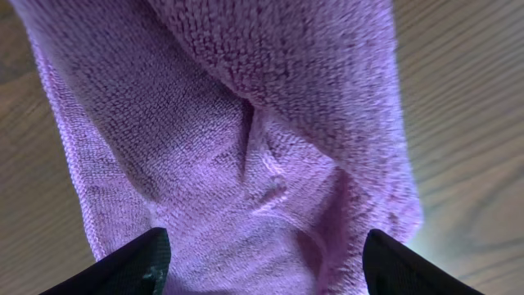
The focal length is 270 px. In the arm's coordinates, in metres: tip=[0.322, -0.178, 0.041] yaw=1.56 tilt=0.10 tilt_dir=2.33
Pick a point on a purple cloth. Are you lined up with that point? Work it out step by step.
Purple cloth: at (224, 97)
Going straight down, the gripper lands at: (255, 181)
Gap right in the image ~ -0.013 m
Gap up in the image ~ 0.043 m
Image right, in the arm's axes = (cos(yaw), sin(yaw)) = (cos(1.56), sin(1.56)) = (0.011, 1.000)
Image up, in the arm's axes = (-sin(yaw), cos(yaw)) = (-1.000, 0.011)
Move = gap right * image right + gap up * image up = -0.013 * (0.011, 1.000) + 0.043 * (-1.000, 0.011) = (-0.043, -0.013) m
Target = tip + move = (0.322, -0.178) + (-0.043, -0.013) = (0.279, -0.191) m
Distance to move = sqrt((-0.043)**2 + (-0.013)**2) = 0.045 m
Lined up (within 0.02 m)? 0.045 >= 0.02, so no
